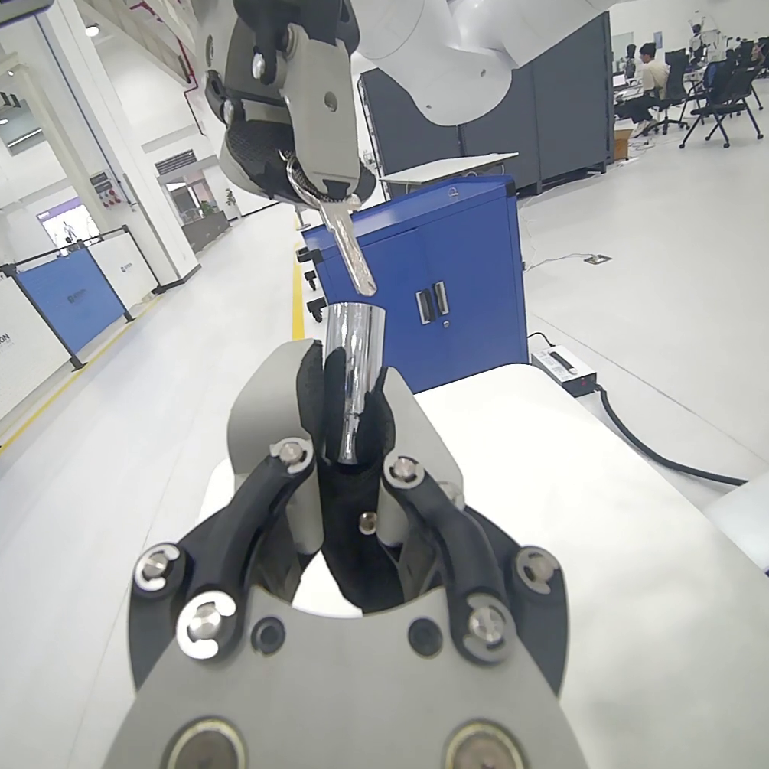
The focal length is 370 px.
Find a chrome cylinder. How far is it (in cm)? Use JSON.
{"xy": [357, 325], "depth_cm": 11.4}
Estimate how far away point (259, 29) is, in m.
0.119
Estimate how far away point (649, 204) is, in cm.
280.9
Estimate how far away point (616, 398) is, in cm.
132.1
